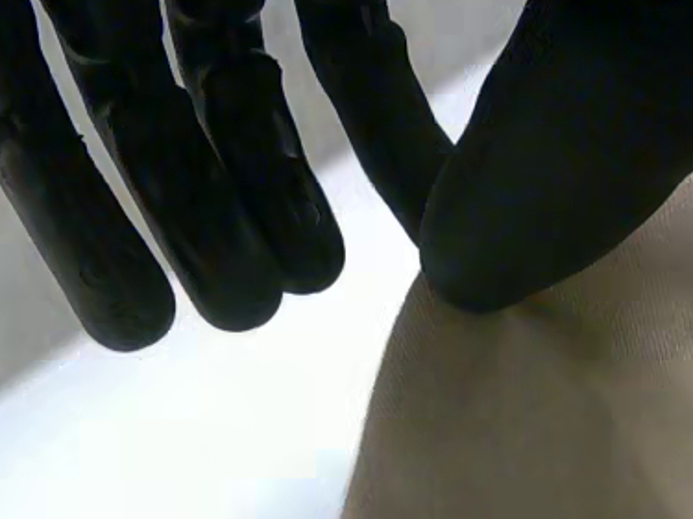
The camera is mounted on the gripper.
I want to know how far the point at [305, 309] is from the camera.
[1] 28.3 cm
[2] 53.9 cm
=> 2
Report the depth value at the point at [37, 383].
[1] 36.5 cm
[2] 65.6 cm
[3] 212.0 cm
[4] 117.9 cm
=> 2
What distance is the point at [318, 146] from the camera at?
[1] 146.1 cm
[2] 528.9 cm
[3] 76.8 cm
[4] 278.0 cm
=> 3
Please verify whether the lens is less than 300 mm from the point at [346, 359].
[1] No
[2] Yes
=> 1
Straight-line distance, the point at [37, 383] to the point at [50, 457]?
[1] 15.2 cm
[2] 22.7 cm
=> 1
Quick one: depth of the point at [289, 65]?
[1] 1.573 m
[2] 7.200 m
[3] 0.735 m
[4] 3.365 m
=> 3
